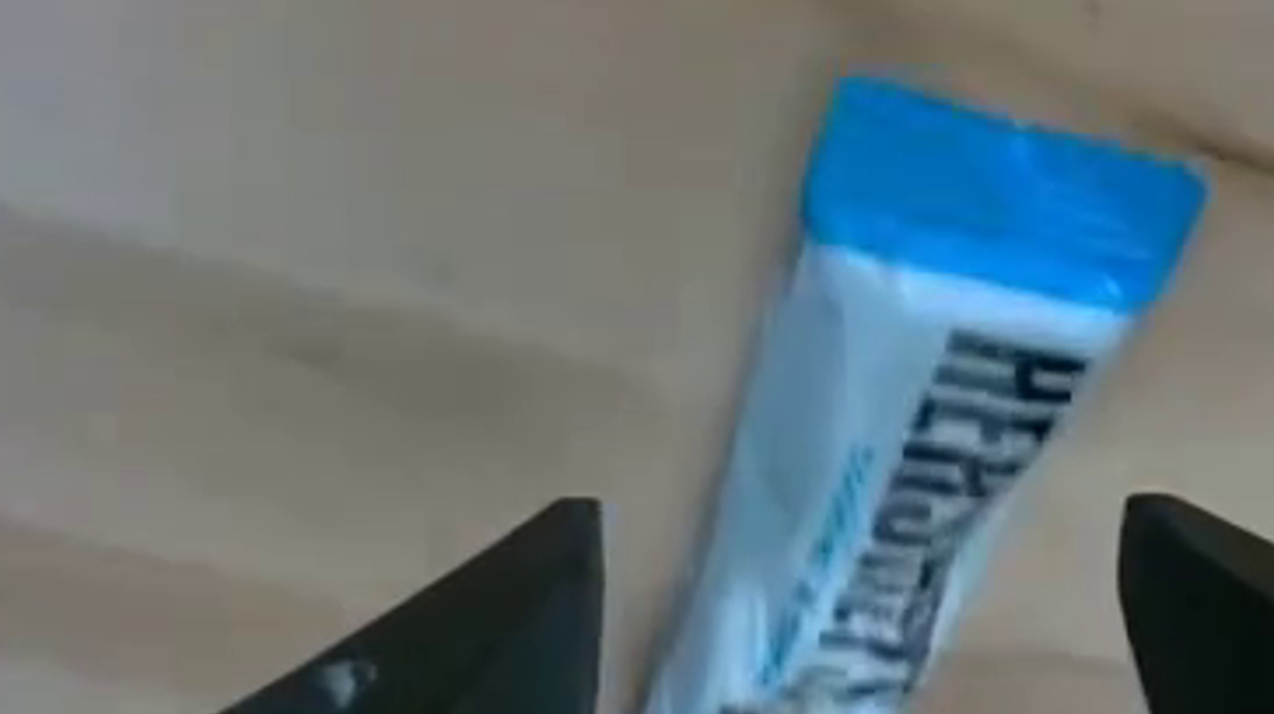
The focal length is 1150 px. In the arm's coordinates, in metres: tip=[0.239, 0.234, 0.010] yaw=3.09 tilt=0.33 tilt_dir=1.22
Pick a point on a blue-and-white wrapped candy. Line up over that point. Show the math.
Blue-and-white wrapped candy: pixel (894, 565)
Spot straight below the gripper: (896, 504)
Gap right in the image ≈ 0.000 m
Gap up in the image ≈ -0.009 m
Image right, in the arm's axes = (cos(yaw), sin(yaw)) = (cos(3.09), sin(3.09)) = (-0.999, 0.052)
Image up, in the arm's axes = (-sin(yaw), cos(yaw)) = (-0.052, -0.999)
Move = gap right · image right + gap up · image up = 0.000 · (-0.999, 0.052) + (-0.009) · (-0.052, -0.999) = (0.000, 0.009) m
Goal = tip + move = (0.239, 0.234) + (0.000, 0.009) = (0.239, 0.243) m
Distance to move = √(0.000² + 0.009²) = 0.009 m
Lined up before the move (within 0.02 m)? 0.009 < 0.02, so yes
